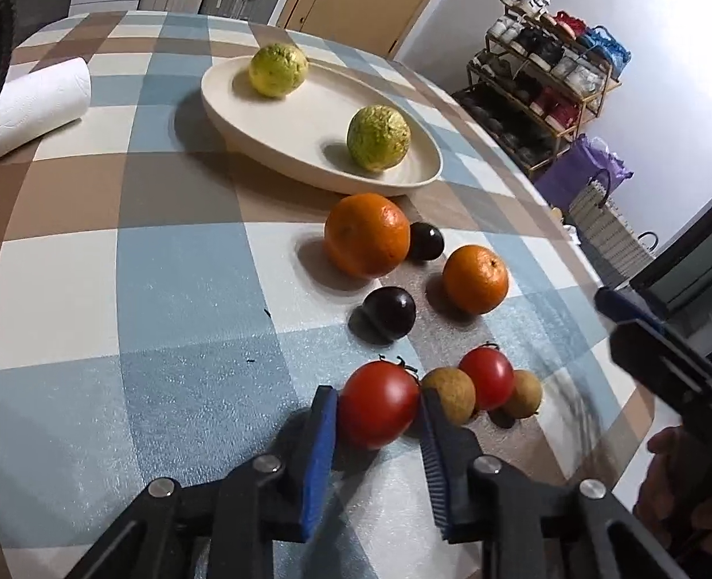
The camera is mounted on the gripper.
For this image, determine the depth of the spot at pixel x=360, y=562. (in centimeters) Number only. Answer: 11.3
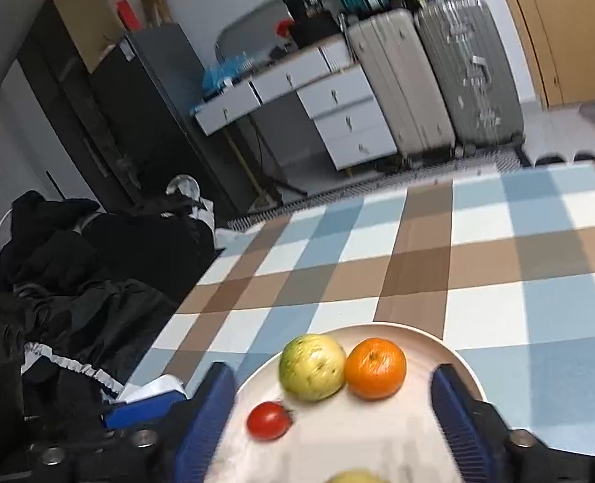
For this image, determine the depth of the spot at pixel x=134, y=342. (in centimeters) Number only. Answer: 63.7
